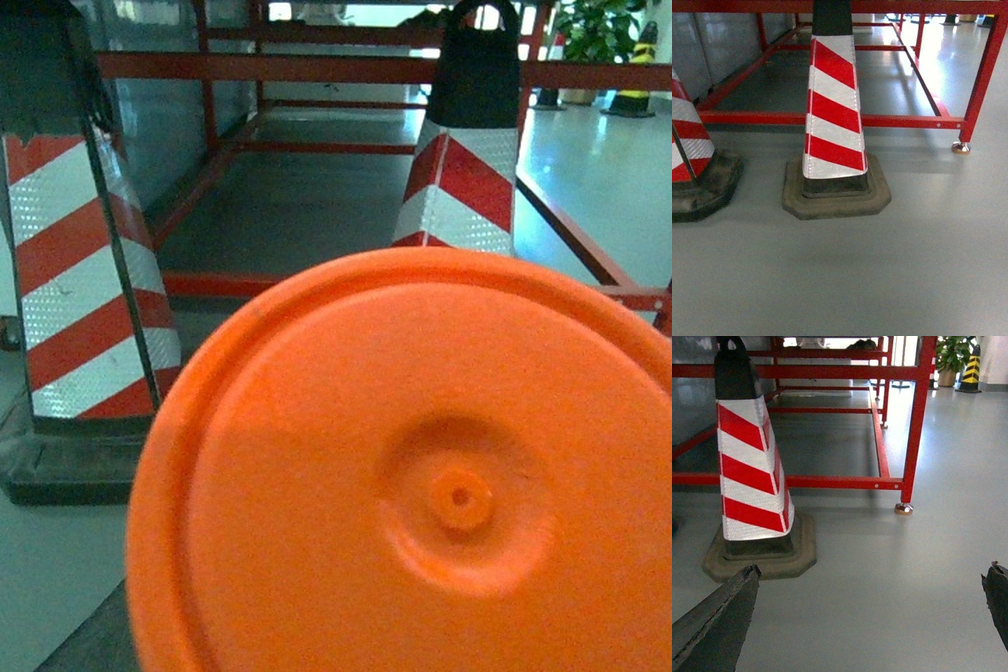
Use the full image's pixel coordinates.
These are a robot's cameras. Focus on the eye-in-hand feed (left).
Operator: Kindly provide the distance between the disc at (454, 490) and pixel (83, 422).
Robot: 81.2 cm.
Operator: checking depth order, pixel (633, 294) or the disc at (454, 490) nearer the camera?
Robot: The disc at (454, 490).
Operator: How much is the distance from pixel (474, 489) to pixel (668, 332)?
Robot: 130.2 cm.
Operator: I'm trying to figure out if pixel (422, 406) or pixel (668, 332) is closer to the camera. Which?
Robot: Pixel (422, 406).
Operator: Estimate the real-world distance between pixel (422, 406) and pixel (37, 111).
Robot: 70.1 cm.
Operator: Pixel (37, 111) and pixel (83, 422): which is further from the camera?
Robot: Pixel (83, 422).
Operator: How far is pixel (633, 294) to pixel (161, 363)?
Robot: 92.7 cm.
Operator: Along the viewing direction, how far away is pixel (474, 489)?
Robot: 8.9 cm.
